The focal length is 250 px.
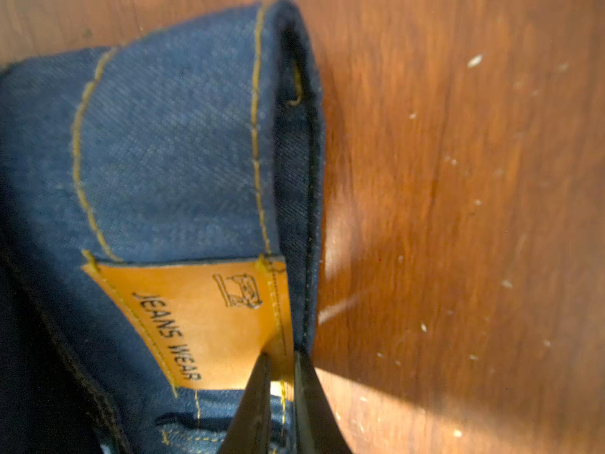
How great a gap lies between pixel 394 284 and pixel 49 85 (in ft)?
0.360

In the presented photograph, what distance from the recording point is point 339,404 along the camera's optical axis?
100mm

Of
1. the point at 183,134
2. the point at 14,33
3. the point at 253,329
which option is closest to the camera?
the point at 183,134

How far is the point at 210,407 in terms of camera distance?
0.343 feet

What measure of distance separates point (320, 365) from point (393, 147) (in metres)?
0.077

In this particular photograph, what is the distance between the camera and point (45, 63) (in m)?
0.066

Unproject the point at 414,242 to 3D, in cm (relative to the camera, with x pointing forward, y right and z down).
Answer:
(7.1, 3.0, 0.4)

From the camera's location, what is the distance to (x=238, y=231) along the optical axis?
6.4 centimetres

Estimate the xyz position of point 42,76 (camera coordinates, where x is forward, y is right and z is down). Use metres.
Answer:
(0.065, -0.073, -0.040)

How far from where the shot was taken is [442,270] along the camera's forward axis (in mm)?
71

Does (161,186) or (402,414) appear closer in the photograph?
(161,186)

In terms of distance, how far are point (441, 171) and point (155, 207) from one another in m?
0.071

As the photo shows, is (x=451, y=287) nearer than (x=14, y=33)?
Yes

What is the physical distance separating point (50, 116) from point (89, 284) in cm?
5.0

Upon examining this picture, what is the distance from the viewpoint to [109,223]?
6.5 centimetres

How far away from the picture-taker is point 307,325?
0.285ft

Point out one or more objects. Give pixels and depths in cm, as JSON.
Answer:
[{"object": "trousers", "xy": [168, 157], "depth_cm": 5.8}]

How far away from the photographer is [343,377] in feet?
0.312
